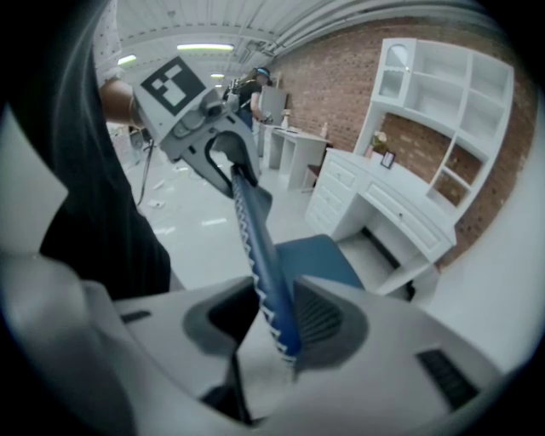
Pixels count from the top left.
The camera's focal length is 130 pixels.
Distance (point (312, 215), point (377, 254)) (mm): 872
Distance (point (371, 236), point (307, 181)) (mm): 1123
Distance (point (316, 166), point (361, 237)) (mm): 1100
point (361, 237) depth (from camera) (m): 1.34
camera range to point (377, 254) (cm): 116
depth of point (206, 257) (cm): 90
